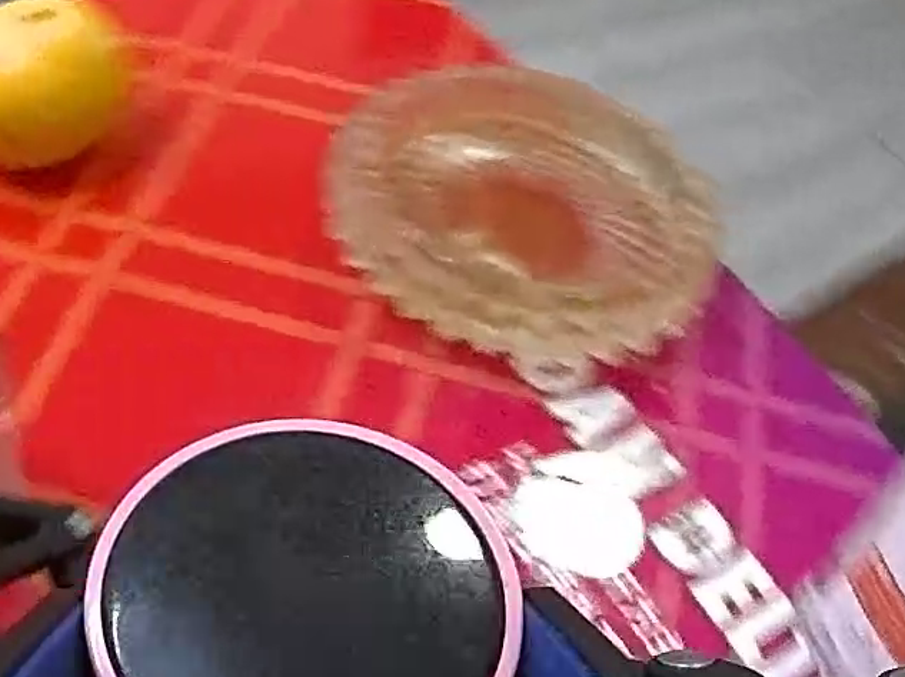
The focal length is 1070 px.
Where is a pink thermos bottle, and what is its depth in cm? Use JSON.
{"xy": [299, 614], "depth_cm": 13.6}
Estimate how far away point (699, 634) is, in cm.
40.1
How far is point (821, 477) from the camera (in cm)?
45.5
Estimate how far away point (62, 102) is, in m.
0.51
